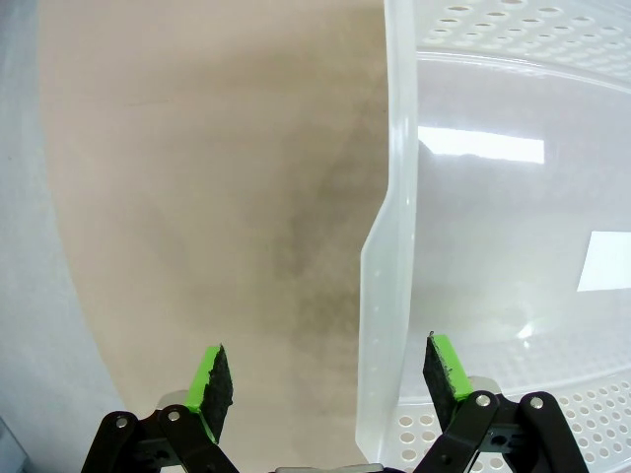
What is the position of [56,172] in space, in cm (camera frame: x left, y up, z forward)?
(15.6, 4.4, 18.0)

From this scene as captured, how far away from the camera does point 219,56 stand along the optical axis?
6.06 inches

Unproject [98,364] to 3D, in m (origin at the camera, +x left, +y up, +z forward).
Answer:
(0.163, -0.093, 0.233)

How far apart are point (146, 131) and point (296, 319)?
13.3cm

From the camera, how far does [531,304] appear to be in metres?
0.189

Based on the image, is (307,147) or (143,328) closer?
(307,147)

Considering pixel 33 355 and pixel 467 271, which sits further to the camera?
pixel 33 355

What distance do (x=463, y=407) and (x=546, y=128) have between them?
14.8cm

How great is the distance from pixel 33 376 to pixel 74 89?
0.901 ft

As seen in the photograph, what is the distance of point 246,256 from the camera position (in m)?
0.189

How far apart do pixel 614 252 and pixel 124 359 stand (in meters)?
0.346

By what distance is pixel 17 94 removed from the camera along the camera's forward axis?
0.162 metres

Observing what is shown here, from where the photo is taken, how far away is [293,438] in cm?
24.0

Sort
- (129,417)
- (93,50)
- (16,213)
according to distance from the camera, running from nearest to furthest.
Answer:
(129,417) < (93,50) < (16,213)

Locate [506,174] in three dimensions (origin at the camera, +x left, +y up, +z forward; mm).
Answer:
(-101, 36, 162)

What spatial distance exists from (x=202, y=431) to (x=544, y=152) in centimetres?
19.5

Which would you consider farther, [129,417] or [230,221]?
[230,221]

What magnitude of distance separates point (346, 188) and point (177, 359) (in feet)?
0.514

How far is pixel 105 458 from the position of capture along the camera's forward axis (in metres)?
0.068

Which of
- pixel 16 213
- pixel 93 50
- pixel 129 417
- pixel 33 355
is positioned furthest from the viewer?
pixel 33 355

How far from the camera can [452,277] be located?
0.609 ft

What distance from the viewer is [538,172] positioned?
0.160 metres

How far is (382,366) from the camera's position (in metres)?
0.103
